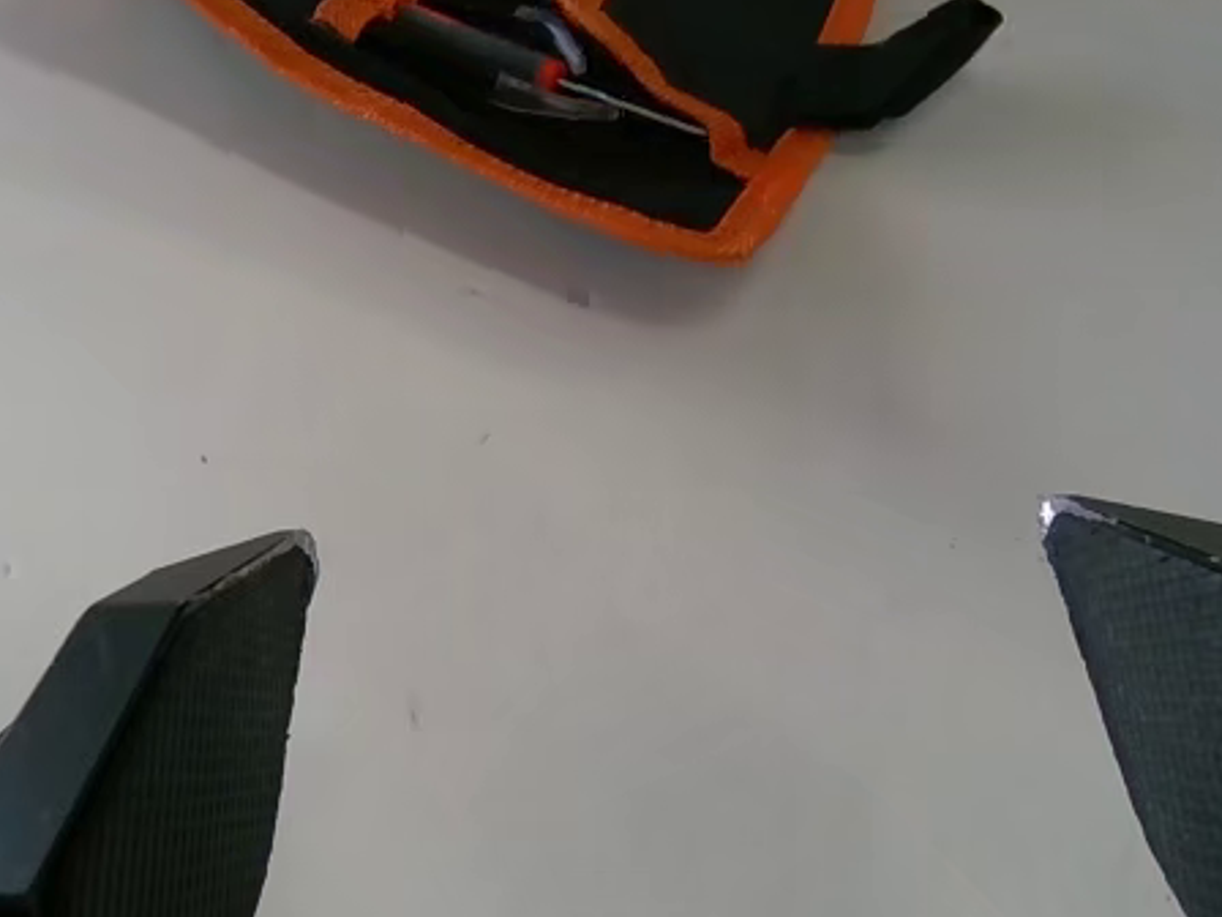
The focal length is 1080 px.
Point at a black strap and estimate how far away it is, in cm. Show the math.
Location: (866, 85)
Edges: (882, 43), (907, 112)
Apparent size = √((907 - 882)² + (112 - 43)²) = 73 px
Actual size ≈ 1.6 cm
Distance = focal length · actual size / apparent size = 1080 · 1.6 / 73 = 23.7 cm
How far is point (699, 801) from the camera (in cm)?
14.9
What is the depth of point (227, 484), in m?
0.170
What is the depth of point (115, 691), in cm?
6.7
